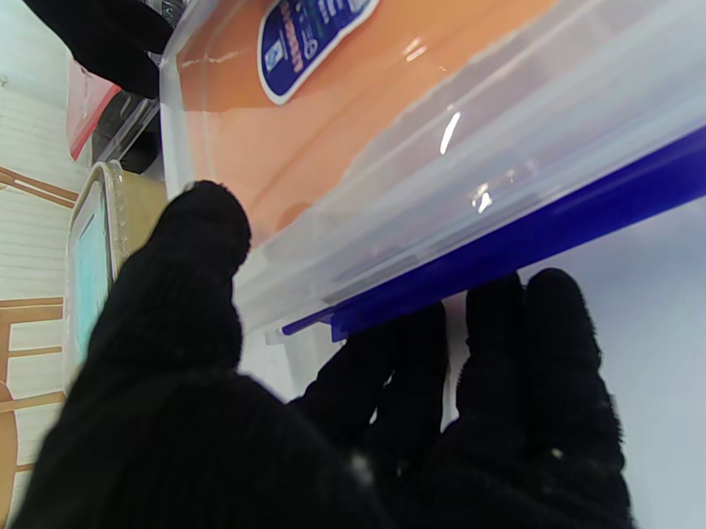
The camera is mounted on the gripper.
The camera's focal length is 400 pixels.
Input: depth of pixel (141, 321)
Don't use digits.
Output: six centimetres
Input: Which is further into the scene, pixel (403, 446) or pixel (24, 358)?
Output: pixel (24, 358)
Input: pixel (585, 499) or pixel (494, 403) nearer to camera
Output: pixel (585, 499)
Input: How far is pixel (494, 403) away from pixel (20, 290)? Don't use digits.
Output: fifty-six centimetres
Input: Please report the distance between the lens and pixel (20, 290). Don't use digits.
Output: forty-seven centimetres
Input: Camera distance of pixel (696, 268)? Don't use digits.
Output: eleven centimetres
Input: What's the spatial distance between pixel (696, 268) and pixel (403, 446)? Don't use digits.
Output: ten centimetres
